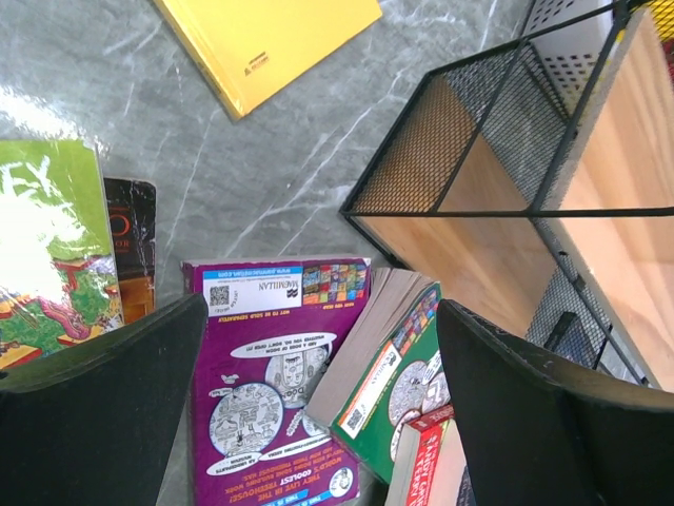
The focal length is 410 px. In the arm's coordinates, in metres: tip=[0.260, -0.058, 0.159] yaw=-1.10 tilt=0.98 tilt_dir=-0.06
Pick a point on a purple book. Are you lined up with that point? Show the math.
Purple book: pixel (281, 315)
Spot straight below the gripper: (204, 270)
Error right in the image ≈ 0.050 m
Error up in the image ≈ -0.033 m
Image right, in the arm's axes = (cos(yaw), sin(yaw)) = (cos(-1.10), sin(-1.10)) = (0.454, -0.891)
Image up, in the arm's axes = (-sin(yaw), cos(yaw)) = (0.891, 0.454)
Move = error right × image right + error up × image up = 0.050 × (0.454, -0.891) + (-0.033) × (0.891, 0.454) = (-0.007, -0.060) m
Goal = tip + move = (0.260, -0.058) + (-0.007, -0.060) = (0.253, -0.118) m
Length of the move = √((-0.007)² + (-0.060)²) = 0.060 m
Lined up (within 0.02 m)? 0.060 ≥ 0.02, so no
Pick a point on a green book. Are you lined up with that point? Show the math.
Green book: pixel (401, 384)
Spot straight below the gripper: (204, 270)
Error right in the image ≈ 0.142 m
Error up in the image ≈ -0.096 m
Image right, in the arm's axes = (cos(yaw), sin(yaw)) = (cos(-1.10), sin(-1.10)) = (0.454, -0.891)
Image up, in the arm's axes = (-sin(yaw), cos(yaw)) = (0.891, 0.454)
Move = error right × image right + error up × image up = 0.142 × (0.454, -0.891) + (-0.096) × (0.891, 0.454) = (-0.021, -0.170) m
Goal = tip + move = (0.260, -0.058) + (-0.021, -0.170) = (0.239, -0.228) m
Length of the move = √((-0.021)² + (-0.170)²) = 0.171 m
Lined up (within 0.02 m)? 0.171 ≥ 0.02, so no
